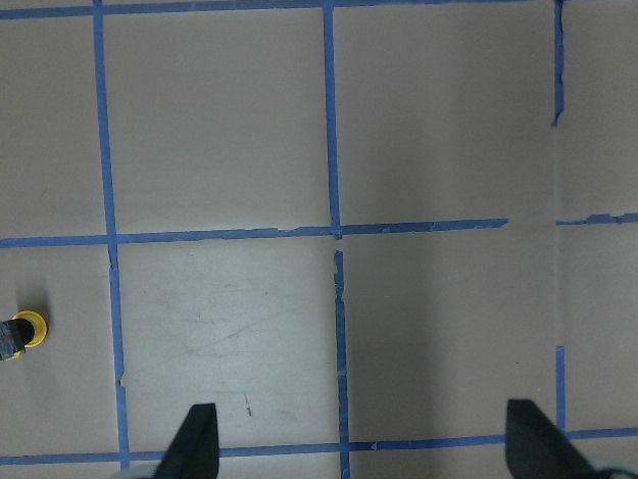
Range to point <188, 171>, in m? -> 0.502 meters
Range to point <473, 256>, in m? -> 0.509 meters
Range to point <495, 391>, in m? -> 0.517 meters
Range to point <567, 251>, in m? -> 0.509 meters
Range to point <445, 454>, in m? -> 0.521 meters
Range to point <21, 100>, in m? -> 0.495 meters
